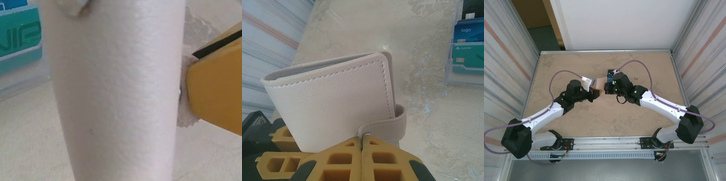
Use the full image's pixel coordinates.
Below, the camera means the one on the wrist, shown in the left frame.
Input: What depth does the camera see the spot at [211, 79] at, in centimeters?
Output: 8.7 cm
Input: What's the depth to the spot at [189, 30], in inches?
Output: 19.3 in
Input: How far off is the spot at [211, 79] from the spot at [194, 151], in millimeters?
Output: 289 mm
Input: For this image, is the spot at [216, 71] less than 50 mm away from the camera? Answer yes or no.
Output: no
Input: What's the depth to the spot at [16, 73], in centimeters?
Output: 30.8 cm
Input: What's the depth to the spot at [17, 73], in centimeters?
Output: 30.8 cm
